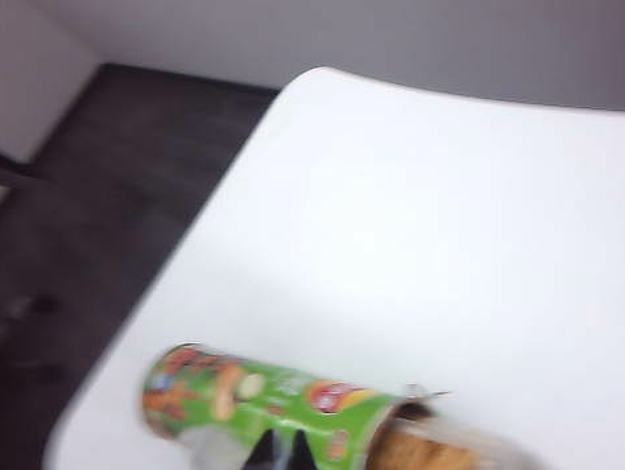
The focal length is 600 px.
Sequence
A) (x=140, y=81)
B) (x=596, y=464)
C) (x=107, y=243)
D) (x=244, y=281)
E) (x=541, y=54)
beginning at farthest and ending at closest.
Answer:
(x=140, y=81) → (x=107, y=243) → (x=541, y=54) → (x=244, y=281) → (x=596, y=464)

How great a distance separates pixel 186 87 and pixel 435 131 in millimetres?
2166

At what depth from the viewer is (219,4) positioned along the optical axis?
1482 mm

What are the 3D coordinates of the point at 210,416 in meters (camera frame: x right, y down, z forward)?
(-0.063, 0.112, 0.380)

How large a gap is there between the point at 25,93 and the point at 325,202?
259.8cm

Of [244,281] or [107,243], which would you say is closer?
[244,281]

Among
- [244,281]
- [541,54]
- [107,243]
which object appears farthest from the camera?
[107,243]

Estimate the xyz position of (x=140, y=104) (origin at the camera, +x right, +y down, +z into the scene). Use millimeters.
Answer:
(-769, -582, 2705)

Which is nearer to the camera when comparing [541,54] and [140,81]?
[541,54]

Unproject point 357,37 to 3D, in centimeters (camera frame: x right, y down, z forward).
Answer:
(9.6, -41.7, 124.8)

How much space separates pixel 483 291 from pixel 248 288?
22.7cm

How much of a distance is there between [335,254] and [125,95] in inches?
103.78

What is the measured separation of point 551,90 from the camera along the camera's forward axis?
1029 millimetres

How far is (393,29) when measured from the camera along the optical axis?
3.733 feet

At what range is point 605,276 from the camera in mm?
329

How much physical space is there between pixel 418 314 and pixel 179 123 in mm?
2099

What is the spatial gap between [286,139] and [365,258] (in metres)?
0.211

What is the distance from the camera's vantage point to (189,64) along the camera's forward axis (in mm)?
2051

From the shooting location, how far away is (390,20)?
111.3cm

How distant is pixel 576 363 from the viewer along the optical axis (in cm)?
31.7

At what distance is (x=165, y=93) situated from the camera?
2.591 meters

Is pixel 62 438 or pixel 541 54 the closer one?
pixel 62 438

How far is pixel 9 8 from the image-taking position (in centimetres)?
255.0
